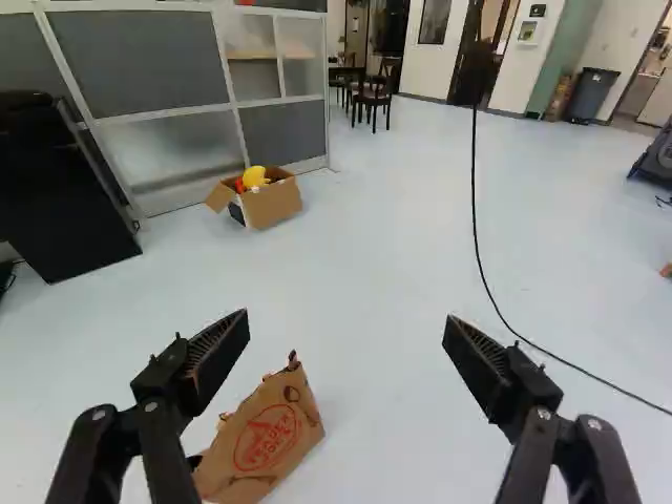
Q: Now determine: the spot at pixel 281,454 or the spot at pixel 128,106, which is farther from the camera?
A: The spot at pixel 128,106
Q: What's farther from the viewpoint: the spot at pixel 584,233 or the spot at pixel 543,197?
A: The spot at pixel 543,197
Q: Pick the nearer of the spot at pixel 558,288 and the spot at pixel 137,142.
A: The spot at pixel 558,288
Q: I want to know how far the spot at pixel 399,275 is from the camera.
A: 150 centimeters
Q: What's the spatial distance between the spot at pixel 128,106 and the spot at pixel 558,288?
A: 281 centimeters
Q: Checking: how far is the spot at pixel 137,142 from the spot at pixel 543,197?
A: 328 centimeters
